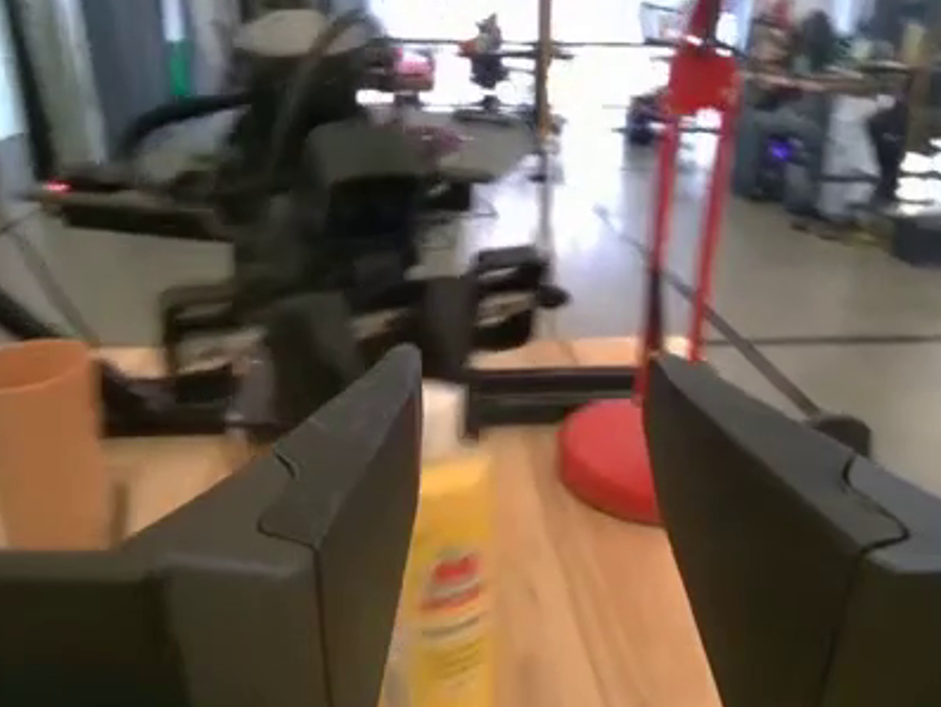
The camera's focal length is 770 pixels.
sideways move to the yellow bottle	Left by 1.5 cm
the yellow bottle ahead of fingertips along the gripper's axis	13.3 cm
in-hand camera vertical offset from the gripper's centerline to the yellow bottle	Down by 10.6 cm
